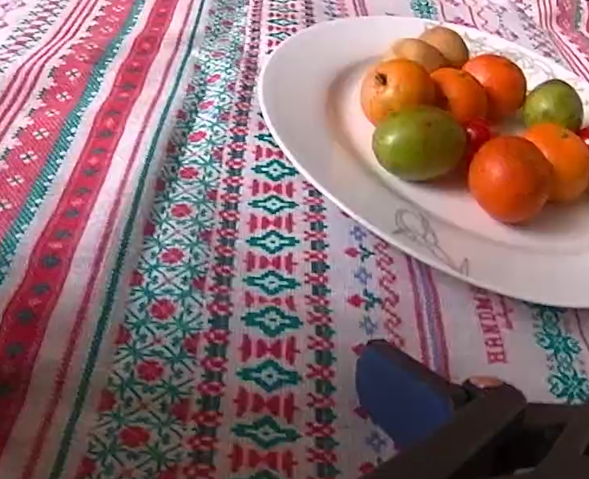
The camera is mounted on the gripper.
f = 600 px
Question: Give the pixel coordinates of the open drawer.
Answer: not in the image

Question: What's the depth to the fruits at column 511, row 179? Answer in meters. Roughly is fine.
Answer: about 0.20 m

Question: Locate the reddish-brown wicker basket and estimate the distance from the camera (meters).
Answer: reddish-brown wicker basket not found

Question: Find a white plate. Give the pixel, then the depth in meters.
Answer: column 330, row 180, 0.20 m

